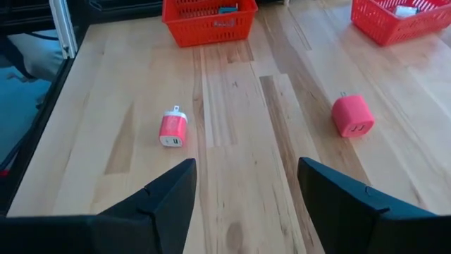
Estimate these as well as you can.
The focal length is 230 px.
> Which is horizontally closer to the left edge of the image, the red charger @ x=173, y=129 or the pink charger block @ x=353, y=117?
the red charger
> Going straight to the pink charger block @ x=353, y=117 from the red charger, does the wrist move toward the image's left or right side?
right
